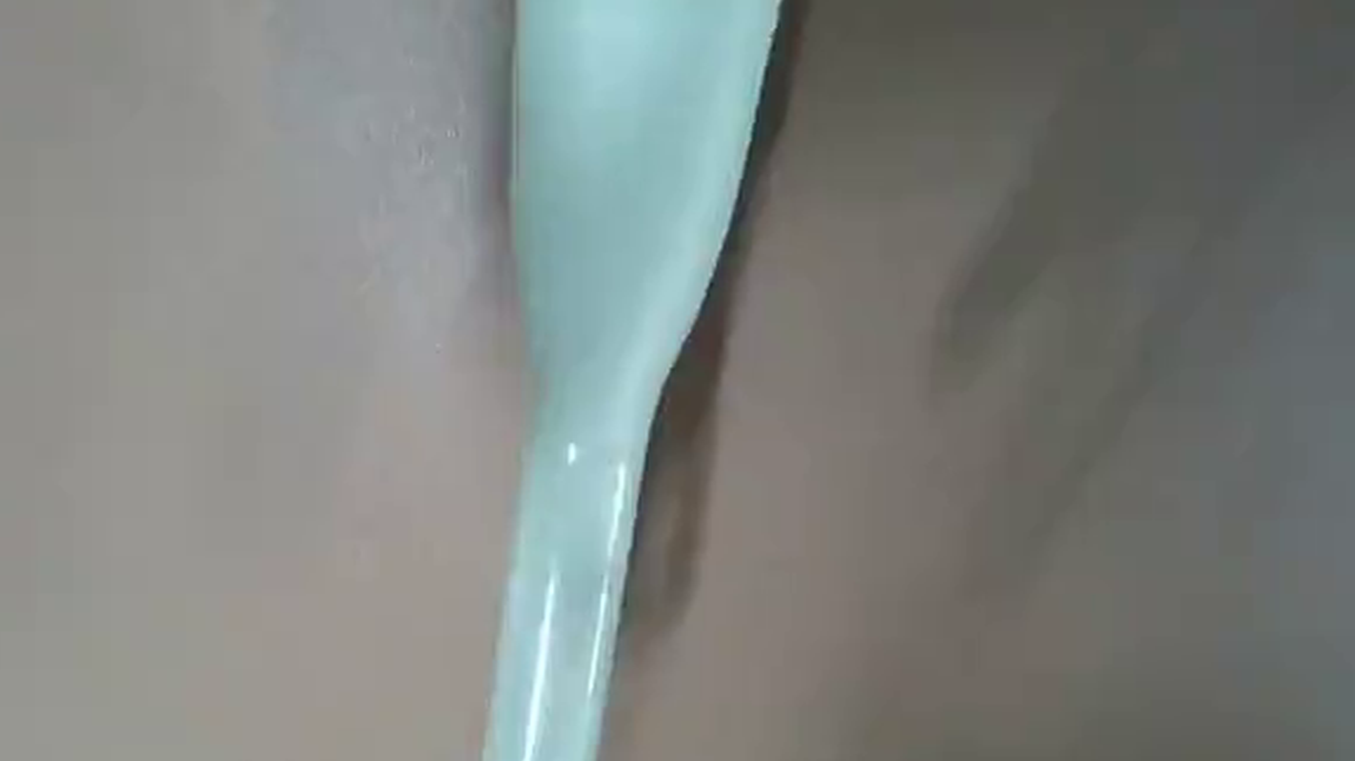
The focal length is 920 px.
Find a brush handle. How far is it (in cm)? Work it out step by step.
Position in the image: (578, 510)
Endpoints: (496, 674), (606, 689)
Size in pixels = sqrt((606 - 496)**2 + (689 - 674)**2) = 111 px
Physical size ~ 2.3 cm
Depth = focal length * physical size / size in pixels = 920 * 2.3 / 111 = 19.1 cm
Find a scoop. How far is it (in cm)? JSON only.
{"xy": [644, 10], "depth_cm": 15.0}
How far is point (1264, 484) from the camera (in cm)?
21.9
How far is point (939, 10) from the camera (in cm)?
16.9
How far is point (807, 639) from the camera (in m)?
0.260
